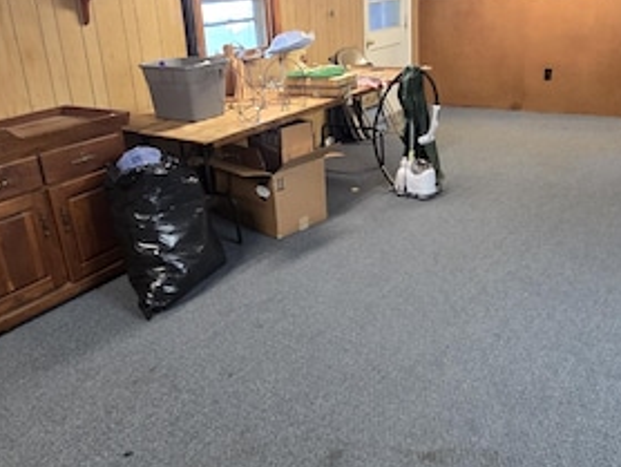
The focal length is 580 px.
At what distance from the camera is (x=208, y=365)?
240cm

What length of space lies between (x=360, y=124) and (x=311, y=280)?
9.19ft

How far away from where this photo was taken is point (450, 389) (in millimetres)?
2196

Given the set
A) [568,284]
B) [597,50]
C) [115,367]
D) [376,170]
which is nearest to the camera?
[115,367]

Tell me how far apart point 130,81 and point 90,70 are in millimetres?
289

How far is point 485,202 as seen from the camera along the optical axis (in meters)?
3.98

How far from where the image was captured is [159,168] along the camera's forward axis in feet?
9.17

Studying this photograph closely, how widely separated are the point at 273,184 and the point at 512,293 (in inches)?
56.5

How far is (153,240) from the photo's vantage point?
274cm

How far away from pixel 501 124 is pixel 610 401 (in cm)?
441

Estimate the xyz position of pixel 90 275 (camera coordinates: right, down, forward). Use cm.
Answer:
(-117, 21, 304)

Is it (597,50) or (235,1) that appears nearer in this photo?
(235,1)

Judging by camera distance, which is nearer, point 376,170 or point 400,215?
point 400,215

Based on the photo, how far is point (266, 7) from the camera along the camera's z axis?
5.06 m

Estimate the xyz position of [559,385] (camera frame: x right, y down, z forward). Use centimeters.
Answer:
(91, 55, 220)

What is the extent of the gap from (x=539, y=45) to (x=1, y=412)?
6.12m

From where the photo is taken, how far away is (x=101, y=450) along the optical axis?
1.99 meters

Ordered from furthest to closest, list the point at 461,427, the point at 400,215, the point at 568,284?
the point at 400,215 → the point at 568,284 → the point at 461,427

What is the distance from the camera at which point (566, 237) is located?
339cm

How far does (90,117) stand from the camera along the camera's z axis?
9.85ft

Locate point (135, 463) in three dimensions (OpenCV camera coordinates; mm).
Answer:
(-580, 747, 1928)

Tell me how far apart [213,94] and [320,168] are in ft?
2.70
